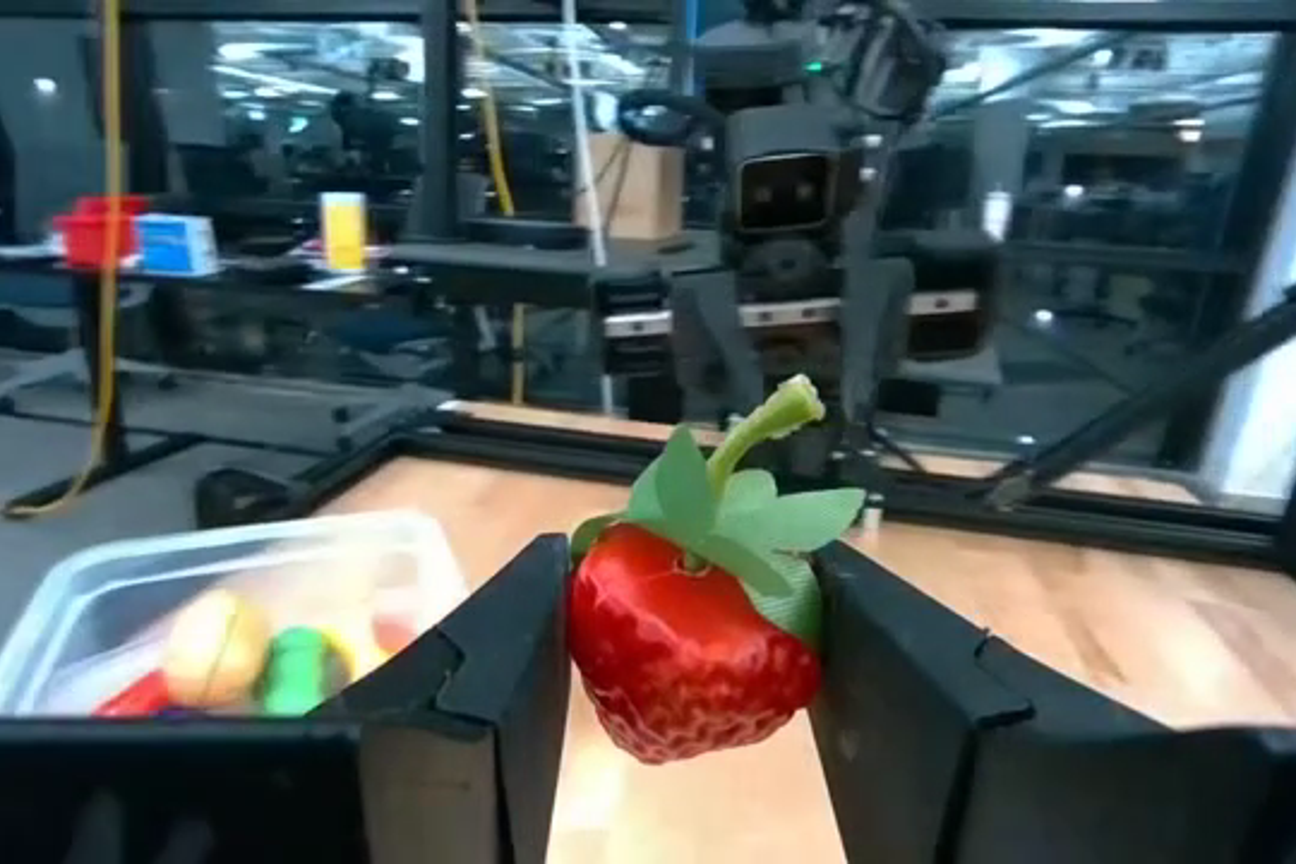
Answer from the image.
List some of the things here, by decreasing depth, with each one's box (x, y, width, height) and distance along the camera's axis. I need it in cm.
1. red plastic bin: [53, 194, 93, 75], 208.8 cm
2. yellow box: [319, 192, 48, 79], 204.8 cm
3. blue white box: [134, 214, 87, 62], 196.8 cm
4. cardboard box: [576, 132, 108, 108], 113.7 cm
5. yellow toy fruit: [322, 626, 67, 60], 35.5 cm
6. green toy vegetable: [262, 626, 67, 92], 32.5 cm
7. red toy: [94, 672, 76, 46], 31.4 cm
8. yellow toy fruit: [161, 590, 110, 118], 30.8 cm
9. red toy: [566, 377, 298, 386], 8.6 cm

